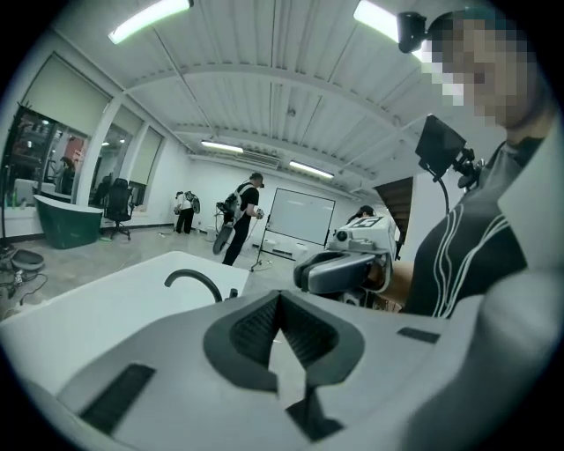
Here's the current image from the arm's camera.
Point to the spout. column 202, row 276
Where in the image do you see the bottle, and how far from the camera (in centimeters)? I'd need a view that shows the bottle, and this one doesn't.
